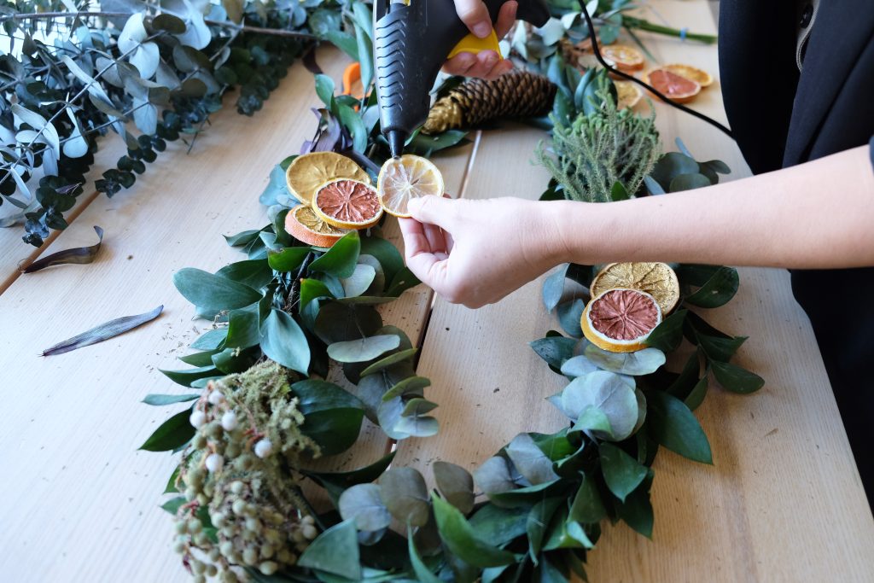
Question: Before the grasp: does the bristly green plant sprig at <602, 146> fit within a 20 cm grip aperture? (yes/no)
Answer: Yes.

